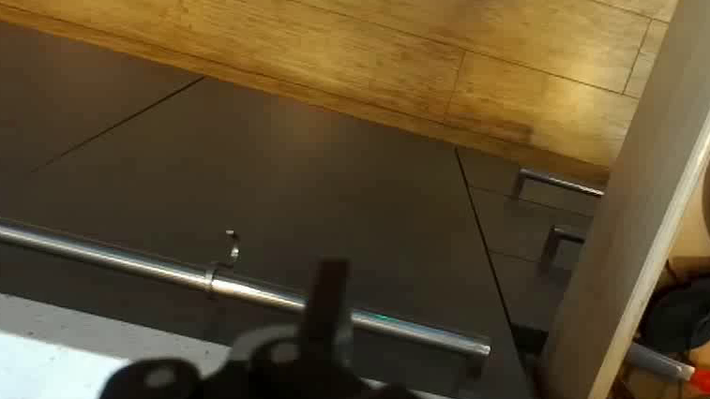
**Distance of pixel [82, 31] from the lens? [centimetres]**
122.5 cm

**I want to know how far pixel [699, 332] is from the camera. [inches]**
19.5 in

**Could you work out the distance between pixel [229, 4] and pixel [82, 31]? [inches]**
10.3 in

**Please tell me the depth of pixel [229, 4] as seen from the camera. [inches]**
46.8 in

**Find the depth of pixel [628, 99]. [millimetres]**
1183 mm

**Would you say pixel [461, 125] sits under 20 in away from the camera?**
no

